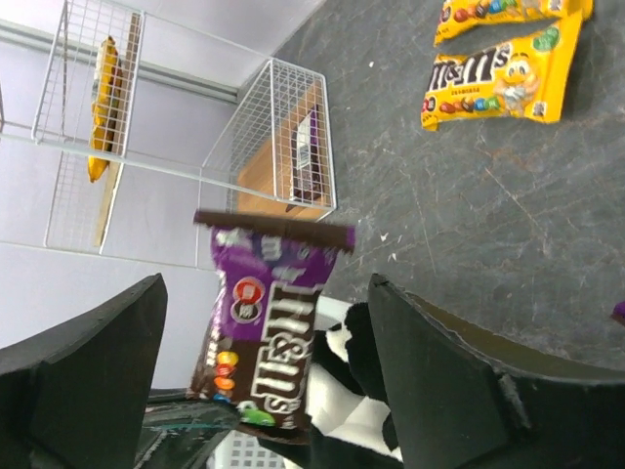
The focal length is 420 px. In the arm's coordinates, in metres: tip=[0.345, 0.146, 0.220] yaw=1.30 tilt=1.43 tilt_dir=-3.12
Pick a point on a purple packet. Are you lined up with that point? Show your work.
Purple packet: at (273, 253)
Spot straight below the gripper: (604, 324)
Offset right in the picture ~ -0.016 m
Offset up in the picture ~ 0.018 m
Picture right, in the arm's axes = (cos(yaw), sin(yaw)) = (cos(1.30), sin(1.30)) = (0.267, 0.964)
Picture up, in the arm's axes = (-sin(yaw), cos(yaw)) = (-0.964, 0.267)
Move = offset right * picture right + offset up * picture up = -0.016 * (0.267, 0.964) + 0.018 * (-0.964, 0.267) = (-0.022, -0.011) m
Target = tip + move = (0.345, 0.146) + (-0.022, -0.011) = (0.323, 0.135) m
Distance to move = sqrt((-0.022)**2 + (-0.011)**2) = 0.025 m
Lined up (within 0.02 m)? 0.025 >= 0.02, so no
